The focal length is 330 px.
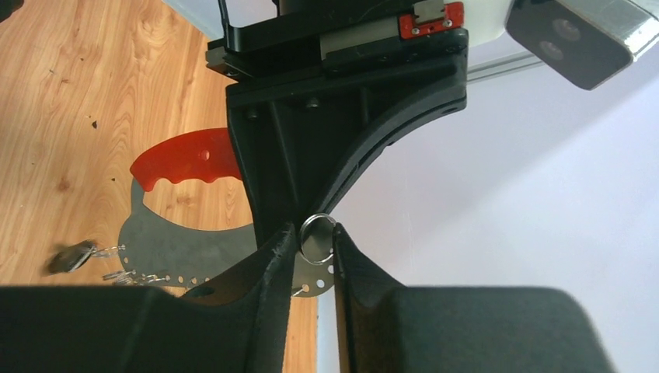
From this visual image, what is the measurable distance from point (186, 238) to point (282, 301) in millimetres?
107

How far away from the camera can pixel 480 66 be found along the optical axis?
2.664ft

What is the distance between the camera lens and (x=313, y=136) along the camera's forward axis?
0.485 ft

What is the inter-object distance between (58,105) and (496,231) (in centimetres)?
78.0

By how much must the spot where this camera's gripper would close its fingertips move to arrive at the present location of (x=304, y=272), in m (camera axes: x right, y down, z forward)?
(-0.004, 0.021, 0.006)

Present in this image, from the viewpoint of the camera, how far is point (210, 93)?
0.617 m

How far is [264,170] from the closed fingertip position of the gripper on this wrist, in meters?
0.036

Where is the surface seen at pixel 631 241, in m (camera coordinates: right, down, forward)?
(0.556, 0.104, 0.604)

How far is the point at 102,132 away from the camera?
17.27 inches

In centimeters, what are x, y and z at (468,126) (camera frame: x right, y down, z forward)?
(34.3, -14.0, 80.2)

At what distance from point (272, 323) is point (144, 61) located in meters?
0.546

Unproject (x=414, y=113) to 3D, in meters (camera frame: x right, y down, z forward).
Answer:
(0.035, -0.028, 0.133)

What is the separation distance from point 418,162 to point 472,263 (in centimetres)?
26.9

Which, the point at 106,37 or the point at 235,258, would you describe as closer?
the point at 235,258

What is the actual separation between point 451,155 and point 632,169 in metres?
0.332

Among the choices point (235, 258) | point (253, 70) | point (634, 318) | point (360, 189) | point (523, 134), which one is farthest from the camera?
point (360, 189)

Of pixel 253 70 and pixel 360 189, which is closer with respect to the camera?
pixel 253 70

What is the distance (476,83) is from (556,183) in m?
0.299

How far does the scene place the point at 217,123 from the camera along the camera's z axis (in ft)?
2.051

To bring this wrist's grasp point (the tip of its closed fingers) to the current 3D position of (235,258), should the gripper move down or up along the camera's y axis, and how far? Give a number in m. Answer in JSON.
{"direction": "down", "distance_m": 0.020}

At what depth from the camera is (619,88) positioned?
67.6 cm

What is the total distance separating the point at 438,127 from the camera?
838 millimetres

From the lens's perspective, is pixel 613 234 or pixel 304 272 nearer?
pixel 304 272

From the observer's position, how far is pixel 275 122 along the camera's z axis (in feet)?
0.475

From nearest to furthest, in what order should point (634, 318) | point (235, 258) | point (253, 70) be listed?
point (253, 70) → point (235, 258) → point (634, 318)

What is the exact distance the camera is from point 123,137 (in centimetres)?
46.3

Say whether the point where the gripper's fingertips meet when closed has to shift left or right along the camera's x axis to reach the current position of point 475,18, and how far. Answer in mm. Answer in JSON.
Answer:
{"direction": "right", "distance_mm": 62}
